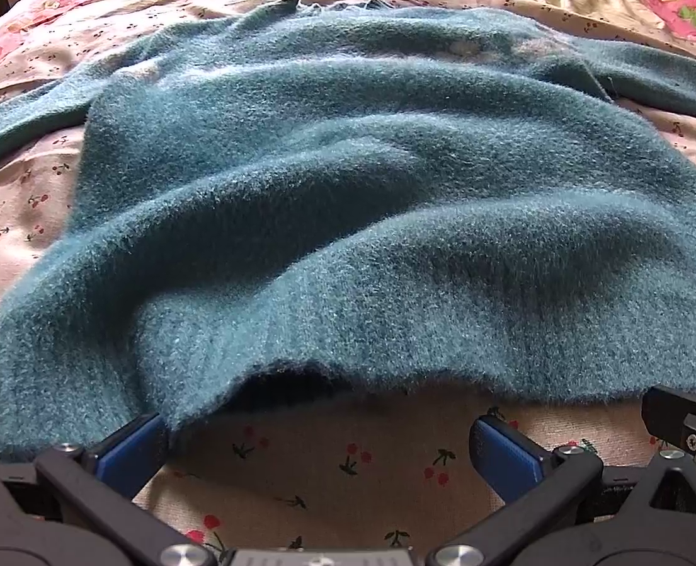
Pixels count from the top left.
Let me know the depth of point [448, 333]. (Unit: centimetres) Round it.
16 centimetres, roughly.
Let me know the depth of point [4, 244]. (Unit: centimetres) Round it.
24 centimetres, roughly.
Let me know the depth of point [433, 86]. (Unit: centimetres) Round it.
31 centimetres, roughly.
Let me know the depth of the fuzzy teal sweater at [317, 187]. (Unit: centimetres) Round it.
22 centimetres, roughly.
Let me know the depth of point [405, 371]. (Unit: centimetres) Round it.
14 centimetres, roughly.
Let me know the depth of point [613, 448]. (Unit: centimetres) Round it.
15 centimetres, roughly.
